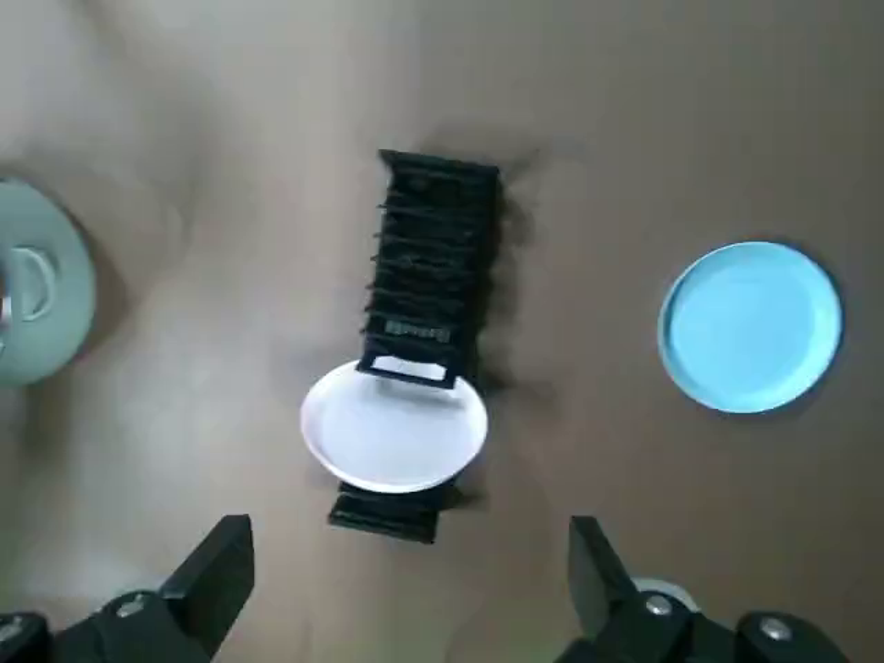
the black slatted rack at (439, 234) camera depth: 57 cm
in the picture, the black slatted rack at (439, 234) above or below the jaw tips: above
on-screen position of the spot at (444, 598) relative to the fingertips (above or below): below
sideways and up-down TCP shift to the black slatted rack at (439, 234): 0 cm right; 11 cm up
